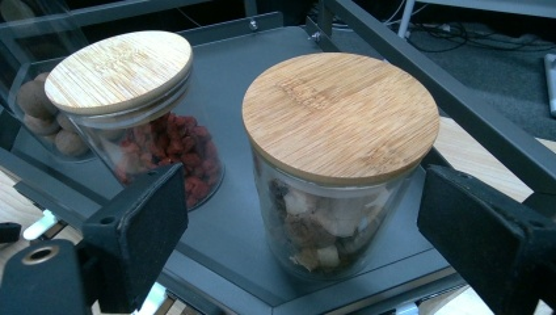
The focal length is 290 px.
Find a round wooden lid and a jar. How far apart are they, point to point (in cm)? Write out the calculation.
Round wooden lid: pixel (126, 68), depth ≈ 13.0 cm
Jar: pixel (117, 85), depth ≈ 12.1 cm
Difference across the image ≈ 1.0 cm
Depth difference = 13.0 - 12.1 = 0.9 cm
Total distance = √(difference across the image² + depth difference²) = √(1.0² + 0.9²) = 1.3 cm
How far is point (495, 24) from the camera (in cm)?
166.1
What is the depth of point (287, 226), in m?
0.114
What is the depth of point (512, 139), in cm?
12.6
